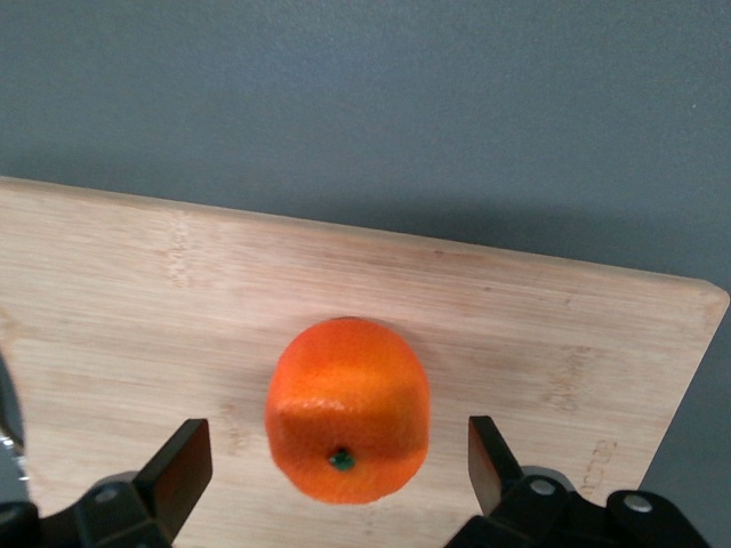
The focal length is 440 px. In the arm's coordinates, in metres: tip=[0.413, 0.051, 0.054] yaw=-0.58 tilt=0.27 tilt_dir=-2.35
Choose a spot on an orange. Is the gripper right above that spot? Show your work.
Orange: pixel (348, 411)
Where the gripper would land: (341, 446)
Error right in the image ~ 0.005 m
Error up in the image ~ 0.019 m
Image right, in the arm's axes = (cos(yaw), sin(yaw)) = (cos(-0.58), sin(-0.58)) = (0.836, -0.548)
Image up, in the arm's axes = (-sin(yaw), cos(yaw)) = (0.548, 0.836)
Move = error right * image right + error up * image up = 0.005 * (0.836, -0.548) + 0.019 * (0.548, 0.836) = (0.015, 0.013) m
Goal = tip + move = (0.413, 0.051) + (0.015, 0.013) = (0.428, 0.064) m
Distance to move = sqrt(0.015**2 + 0.013**2) = 0.01985 m
Lined up (within 0.02 m)? 0.01985 < 0.02, so yes
